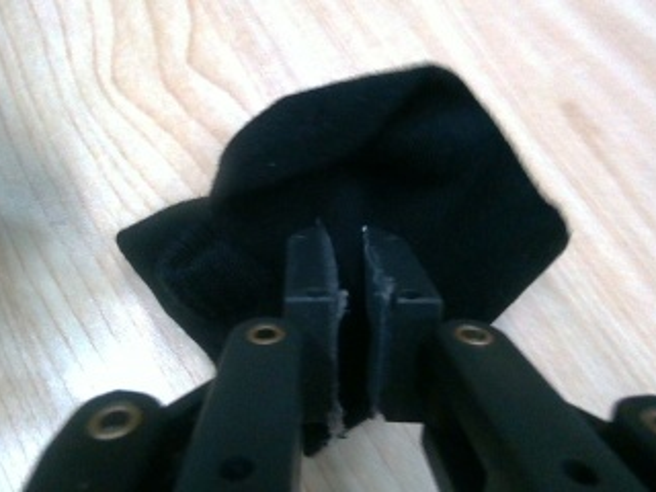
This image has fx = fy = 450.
I need to know: is the point at (609, 462) nearer the camera than the bunched black sock seen at (396, 154) is?
yes
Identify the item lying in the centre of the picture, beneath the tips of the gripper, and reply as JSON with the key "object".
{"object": "crumpled piece of black fabric"}
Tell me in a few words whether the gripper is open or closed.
Nearly closed, with a narrow gap
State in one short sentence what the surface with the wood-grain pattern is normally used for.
It is normally used as a flat surface for placing things on.
